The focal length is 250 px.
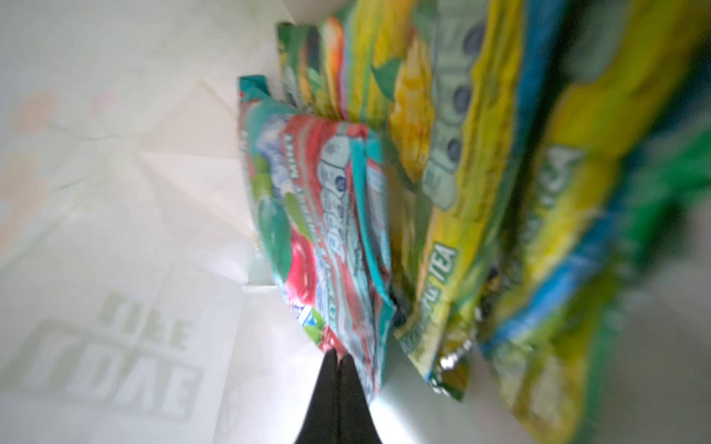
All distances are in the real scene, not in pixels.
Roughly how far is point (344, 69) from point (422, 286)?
66mm

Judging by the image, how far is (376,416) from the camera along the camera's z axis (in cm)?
13.0

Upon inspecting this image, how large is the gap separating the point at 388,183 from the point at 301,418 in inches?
6.30

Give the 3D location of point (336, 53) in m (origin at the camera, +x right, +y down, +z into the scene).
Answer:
(-0.001, -0.047, 0.074)

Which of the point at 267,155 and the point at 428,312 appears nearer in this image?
the point at 428,312

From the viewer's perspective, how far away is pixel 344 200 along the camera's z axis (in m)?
0.076

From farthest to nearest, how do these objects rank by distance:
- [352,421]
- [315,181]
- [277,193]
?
1. [277,193]
2. [315,181]
3. [352,421]

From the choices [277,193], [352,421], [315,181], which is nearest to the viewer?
[352,421]

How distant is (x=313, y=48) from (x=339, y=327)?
99 millimetres

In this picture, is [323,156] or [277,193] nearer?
[323,156]

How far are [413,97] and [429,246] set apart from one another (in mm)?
36

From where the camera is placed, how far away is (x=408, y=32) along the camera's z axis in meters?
0.056

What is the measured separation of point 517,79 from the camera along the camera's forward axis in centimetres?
4.6

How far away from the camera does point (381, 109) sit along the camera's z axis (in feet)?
0.227

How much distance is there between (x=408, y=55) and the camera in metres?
0.058

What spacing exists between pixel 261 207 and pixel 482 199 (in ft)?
0.325

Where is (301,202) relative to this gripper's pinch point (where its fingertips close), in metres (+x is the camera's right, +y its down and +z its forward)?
(-0.014, -0.057, 0.001)

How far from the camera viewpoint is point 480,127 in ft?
0.164

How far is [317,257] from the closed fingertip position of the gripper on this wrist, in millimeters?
38

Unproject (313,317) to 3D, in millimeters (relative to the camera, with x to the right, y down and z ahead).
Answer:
(-14, 46, 129)

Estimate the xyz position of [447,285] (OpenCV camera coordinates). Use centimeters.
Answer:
(3.0, 1.6, 6.8)

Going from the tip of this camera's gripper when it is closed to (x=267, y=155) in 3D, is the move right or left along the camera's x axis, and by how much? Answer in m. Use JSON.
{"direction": "left", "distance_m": 0.029}

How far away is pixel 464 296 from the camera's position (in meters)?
0.069

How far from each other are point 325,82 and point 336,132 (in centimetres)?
2.3

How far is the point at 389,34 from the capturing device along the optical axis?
0.060 meters
